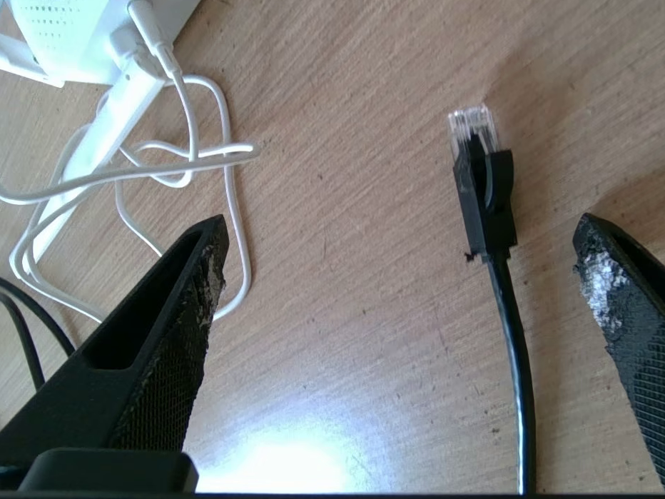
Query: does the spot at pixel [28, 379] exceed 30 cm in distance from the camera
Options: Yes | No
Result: Yes
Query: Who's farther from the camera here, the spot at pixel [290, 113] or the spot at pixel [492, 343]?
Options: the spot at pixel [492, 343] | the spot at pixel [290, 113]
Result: the spot at pixel [290, 113]
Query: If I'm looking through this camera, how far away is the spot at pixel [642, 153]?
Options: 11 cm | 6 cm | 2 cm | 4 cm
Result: 11 cm
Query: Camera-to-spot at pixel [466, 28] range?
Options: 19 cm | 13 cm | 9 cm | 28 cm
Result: 13 cm
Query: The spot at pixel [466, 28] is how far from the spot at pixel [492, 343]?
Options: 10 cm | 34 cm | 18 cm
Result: 10 cm
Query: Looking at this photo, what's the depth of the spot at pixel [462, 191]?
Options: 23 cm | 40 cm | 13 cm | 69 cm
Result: 13 cm
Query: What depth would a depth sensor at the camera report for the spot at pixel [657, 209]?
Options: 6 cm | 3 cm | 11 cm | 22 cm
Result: 11 cm
